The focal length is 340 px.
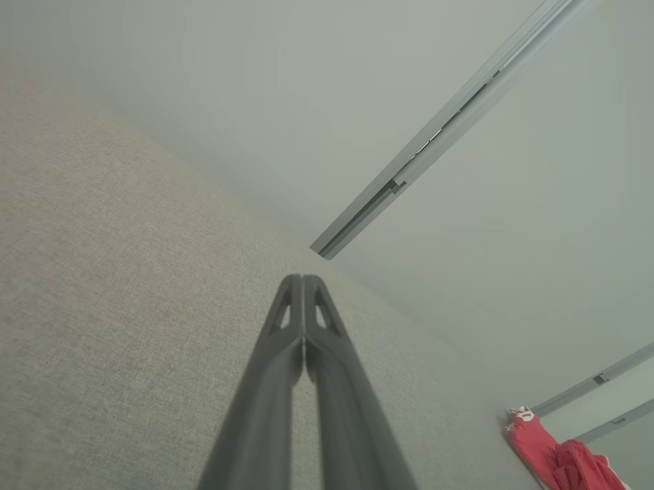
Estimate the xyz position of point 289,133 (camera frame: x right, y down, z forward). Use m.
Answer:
(-0.071, -0.207, 0.621)

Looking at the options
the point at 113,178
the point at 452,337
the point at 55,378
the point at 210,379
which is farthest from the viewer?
the point at 452,337

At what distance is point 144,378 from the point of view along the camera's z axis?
0.606ft

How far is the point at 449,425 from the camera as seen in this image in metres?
0.383

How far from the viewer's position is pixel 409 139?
0.642 metres

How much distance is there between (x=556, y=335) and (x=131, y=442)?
1.100 metres

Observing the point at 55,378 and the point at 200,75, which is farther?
the point at 200,75

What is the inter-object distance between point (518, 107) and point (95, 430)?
0.749 meters

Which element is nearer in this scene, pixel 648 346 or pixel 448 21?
pixel 448 21

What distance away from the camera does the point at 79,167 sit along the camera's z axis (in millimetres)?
263

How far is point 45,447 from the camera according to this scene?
136 mm

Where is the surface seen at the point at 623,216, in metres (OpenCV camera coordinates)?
(0.663, -0.065, 0.771)

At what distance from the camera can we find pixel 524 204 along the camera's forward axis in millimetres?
745

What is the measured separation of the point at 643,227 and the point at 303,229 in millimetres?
783

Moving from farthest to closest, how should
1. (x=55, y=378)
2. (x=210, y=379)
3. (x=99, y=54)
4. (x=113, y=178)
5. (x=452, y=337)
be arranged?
(x=452, y=337) > (x=99, y=54) > (x=113, y=178) > (x=210, y=379) > (x=55, y=378)

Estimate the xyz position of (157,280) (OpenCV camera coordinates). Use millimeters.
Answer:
(-123, 26, 236)

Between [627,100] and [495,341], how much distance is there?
641 millimetres

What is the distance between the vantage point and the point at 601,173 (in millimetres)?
711

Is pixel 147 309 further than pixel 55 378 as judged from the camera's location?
Yes

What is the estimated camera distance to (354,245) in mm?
772

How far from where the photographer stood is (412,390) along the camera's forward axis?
14.85 inches

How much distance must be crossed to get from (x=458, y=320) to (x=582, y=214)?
1.245 ft

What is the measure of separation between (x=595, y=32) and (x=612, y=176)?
0.299 meters
